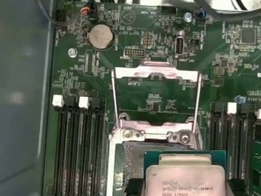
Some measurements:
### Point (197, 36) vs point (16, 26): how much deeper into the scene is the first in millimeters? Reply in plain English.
The distance from the camera to point (197, 36) exceeds that to point (16, 26) by 44 mm.

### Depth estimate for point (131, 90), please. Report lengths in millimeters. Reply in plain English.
From where the picture was taken, point (131, 90) is about 245 mm away.

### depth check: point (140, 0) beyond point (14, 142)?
Yes.

